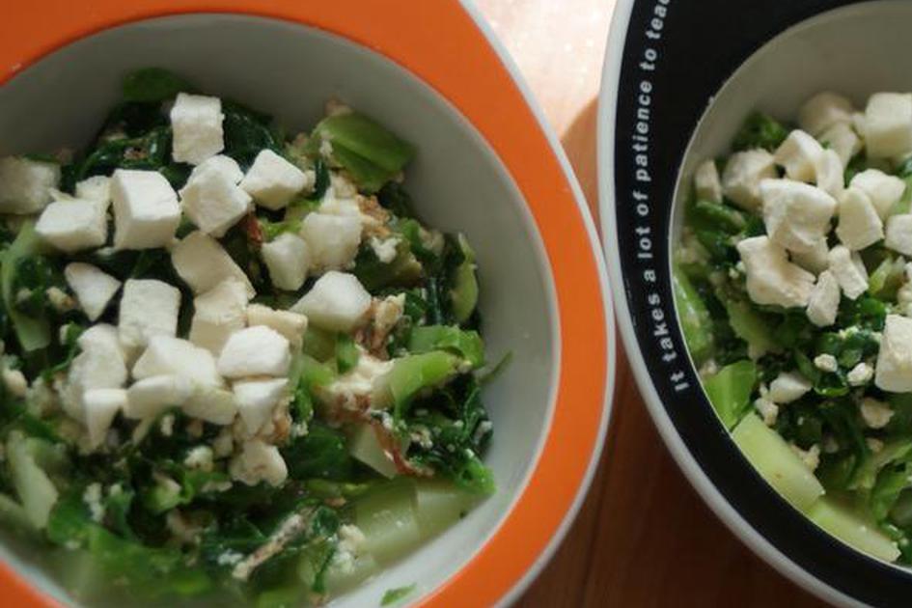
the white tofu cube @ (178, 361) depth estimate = 14.7 in
